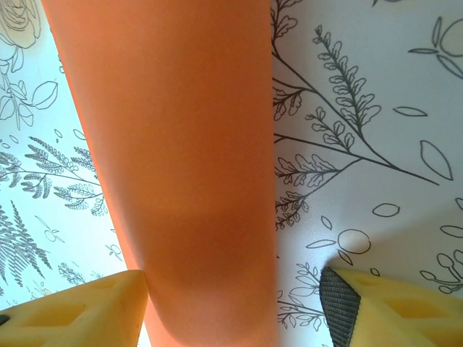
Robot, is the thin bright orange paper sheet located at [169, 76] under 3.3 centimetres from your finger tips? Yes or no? No.
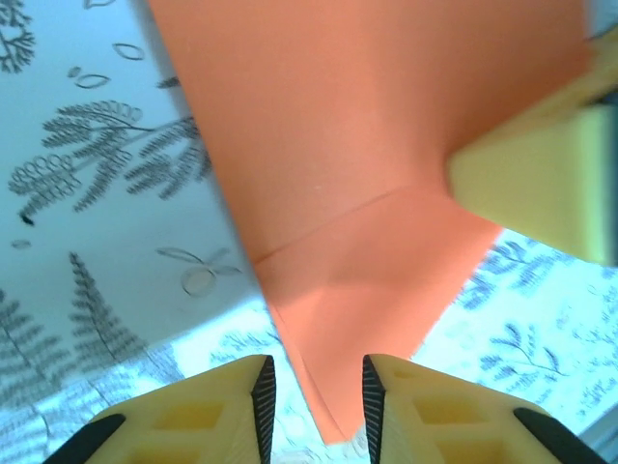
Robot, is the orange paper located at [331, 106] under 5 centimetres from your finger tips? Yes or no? No.
